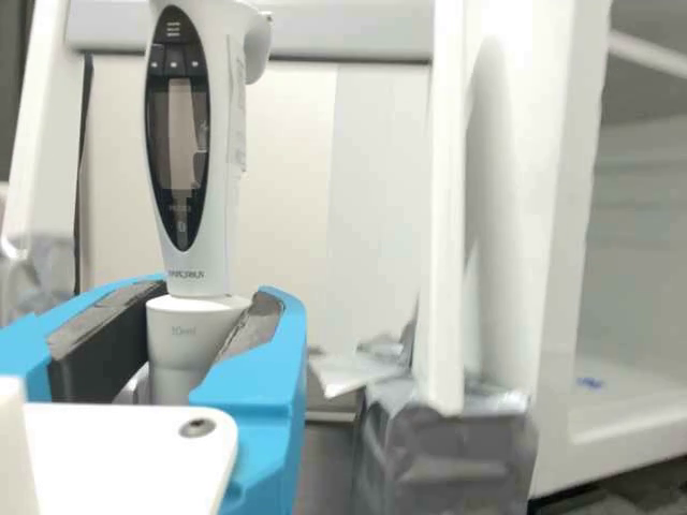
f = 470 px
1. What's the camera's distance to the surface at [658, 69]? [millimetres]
358 mm
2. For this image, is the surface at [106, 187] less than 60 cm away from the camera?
Nope
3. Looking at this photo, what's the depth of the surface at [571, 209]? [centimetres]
29.7 cm
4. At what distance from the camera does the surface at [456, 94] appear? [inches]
11.8 in
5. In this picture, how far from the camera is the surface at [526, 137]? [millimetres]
311 mm
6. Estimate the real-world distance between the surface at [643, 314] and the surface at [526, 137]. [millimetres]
329 mm
